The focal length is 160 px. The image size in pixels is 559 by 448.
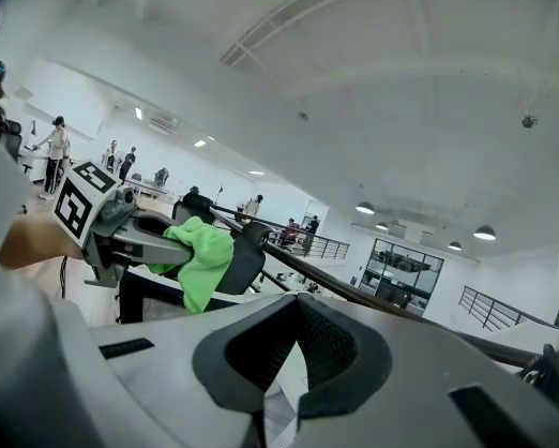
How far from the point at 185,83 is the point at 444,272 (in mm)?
9977

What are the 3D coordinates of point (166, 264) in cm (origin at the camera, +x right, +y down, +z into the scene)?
(-16.2, 5.8, 20.8)

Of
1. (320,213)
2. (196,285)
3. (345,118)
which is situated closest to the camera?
(196,285)

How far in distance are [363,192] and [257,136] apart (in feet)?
12.862

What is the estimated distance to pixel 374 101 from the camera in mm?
2059

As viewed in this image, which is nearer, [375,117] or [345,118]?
[375,117]

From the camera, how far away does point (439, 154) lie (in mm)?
2239

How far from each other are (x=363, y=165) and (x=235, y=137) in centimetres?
341.6

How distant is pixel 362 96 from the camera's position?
209.8cm

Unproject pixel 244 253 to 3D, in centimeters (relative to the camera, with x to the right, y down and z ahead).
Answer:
(-24.8, 20.9, 114.2)

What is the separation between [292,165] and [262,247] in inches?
134.09

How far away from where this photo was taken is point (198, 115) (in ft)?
7.944

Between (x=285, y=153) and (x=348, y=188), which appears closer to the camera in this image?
(x=285, y=153)

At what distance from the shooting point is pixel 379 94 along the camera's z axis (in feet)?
6.160

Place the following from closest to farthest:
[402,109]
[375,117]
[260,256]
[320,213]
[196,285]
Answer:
[196,285], [260,256], [402,109], [375,117], [320,213]

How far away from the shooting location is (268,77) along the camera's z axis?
243.7cm

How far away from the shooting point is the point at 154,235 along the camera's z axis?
0.643 feet

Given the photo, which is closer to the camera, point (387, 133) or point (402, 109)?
point (402, 109)

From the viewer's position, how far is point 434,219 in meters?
4.412

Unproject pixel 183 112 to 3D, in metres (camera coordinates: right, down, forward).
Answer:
(-1.709, -1.891, 2.261)

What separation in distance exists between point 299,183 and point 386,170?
98.27 inches

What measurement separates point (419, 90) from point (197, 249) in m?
3.148

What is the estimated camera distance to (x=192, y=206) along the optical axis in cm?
192.3
